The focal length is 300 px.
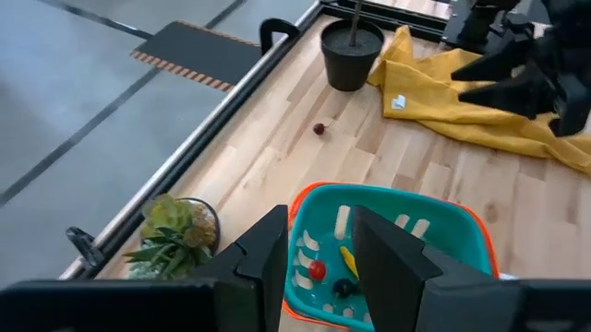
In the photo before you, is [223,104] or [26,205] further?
[26,205]

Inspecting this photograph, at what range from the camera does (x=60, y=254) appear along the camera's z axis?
130.1 cm

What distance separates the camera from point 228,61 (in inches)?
79.34

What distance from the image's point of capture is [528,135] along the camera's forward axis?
0.52 m

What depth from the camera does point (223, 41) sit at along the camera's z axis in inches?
84.69

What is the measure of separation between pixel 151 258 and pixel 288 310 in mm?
157

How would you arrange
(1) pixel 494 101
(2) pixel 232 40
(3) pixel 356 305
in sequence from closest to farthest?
(1) pixel 494 101 → (3) pixel 356 305 → (2) pixel 232 40

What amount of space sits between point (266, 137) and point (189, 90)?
4.953ft

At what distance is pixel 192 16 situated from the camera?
2374mm

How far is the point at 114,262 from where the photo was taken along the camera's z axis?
0.42 meters

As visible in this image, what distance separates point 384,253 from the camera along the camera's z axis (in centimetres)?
7.6

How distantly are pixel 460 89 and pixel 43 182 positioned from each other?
6.165 ft

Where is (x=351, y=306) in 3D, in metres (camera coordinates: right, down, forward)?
(0.070, 0.179, 0.385)

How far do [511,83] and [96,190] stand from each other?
5.576 ft

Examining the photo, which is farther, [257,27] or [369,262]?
[257,27]

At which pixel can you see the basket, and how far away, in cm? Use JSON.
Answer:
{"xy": [318, 264], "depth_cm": 40.1}

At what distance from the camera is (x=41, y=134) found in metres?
1.70

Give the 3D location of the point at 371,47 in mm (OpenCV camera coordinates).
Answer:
(139, -228, 559)
